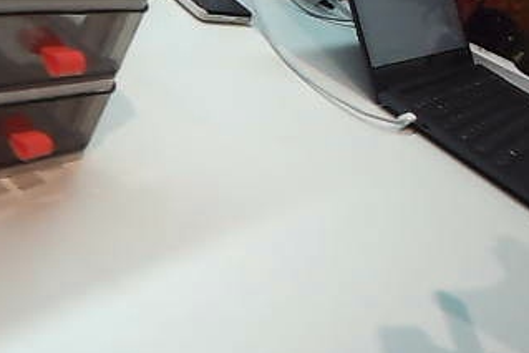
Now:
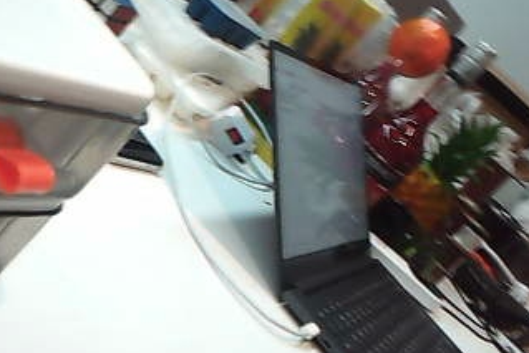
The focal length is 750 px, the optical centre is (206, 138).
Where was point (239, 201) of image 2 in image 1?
[331, 36]
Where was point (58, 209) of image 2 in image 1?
[145, 8]
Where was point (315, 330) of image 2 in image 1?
[412, 117]
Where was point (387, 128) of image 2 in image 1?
out of view
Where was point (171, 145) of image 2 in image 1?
[258, 1]
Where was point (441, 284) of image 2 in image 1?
out of view
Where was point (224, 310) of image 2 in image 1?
[325, 112]
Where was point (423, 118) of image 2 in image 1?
out of view
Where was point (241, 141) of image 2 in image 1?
out of view
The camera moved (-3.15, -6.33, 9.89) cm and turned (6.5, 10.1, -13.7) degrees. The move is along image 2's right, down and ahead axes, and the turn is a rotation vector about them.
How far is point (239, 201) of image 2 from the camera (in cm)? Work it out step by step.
Match in image 1: (331, 36)
Lens distortion: small
With the camera's turn undone = (331, 36) rotated by (-6.5, -10.1, 13.7) degrees = (208, 138)
Shift in y = 138 - 201 = -63 px
Pixels from centre = 138 - 138 = 0 px
Depth = (focal length · move down - pixels from centre · move ahead) / shift = (750 · (-6.33) - 0 · 9.89) / (-63) = (-4747.5 - 0) / (-63) = -4747.5 / (-63) = 75.4 cm
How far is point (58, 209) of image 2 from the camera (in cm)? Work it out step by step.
Match in image 1: (145, 8)
Lens distortion: small
With the camera's turn undone = (145, 8) rotated by (-6.5, -10.1, 13.7) degrees = (35, 65)
Shift in y = 65 - 209 = -144 px
Pixels from centre = 65 - 138 = -73 px
Depth = (focal length · move down - pixels from centre · move ahead) / shift = (750 · (-6.33) - (-73) · 9.89) / (-144) = (-4747.5 - (-721.97)) / (-144) = -4025.53 / (-144) = 28.0 cm
